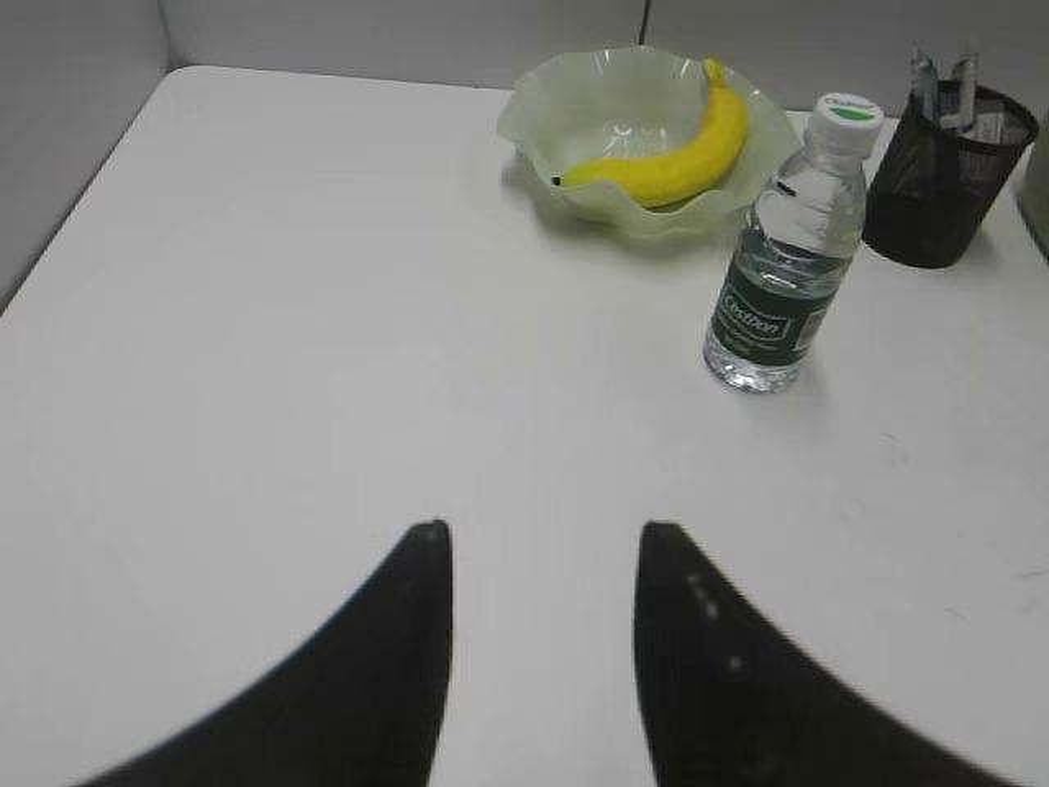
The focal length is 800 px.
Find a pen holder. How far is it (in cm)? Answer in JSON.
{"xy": [938, 184], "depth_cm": 52.8}
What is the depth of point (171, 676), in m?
0.342
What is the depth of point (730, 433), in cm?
45.7
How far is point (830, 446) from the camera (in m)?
0.456
